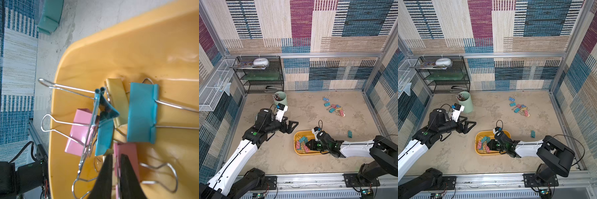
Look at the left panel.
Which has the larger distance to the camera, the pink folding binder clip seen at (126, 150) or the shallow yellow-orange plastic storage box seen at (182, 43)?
pink folding binder clip
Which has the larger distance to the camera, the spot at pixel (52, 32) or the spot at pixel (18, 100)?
spot at pixel (18, 100)
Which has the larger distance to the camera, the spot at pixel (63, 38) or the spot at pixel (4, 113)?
spot at pixel (4, 113)
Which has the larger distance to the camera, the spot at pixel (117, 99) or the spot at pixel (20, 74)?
spot at pixel (20, 74)
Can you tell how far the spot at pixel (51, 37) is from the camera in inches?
14.5
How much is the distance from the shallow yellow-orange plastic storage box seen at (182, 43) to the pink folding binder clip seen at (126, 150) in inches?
3.5
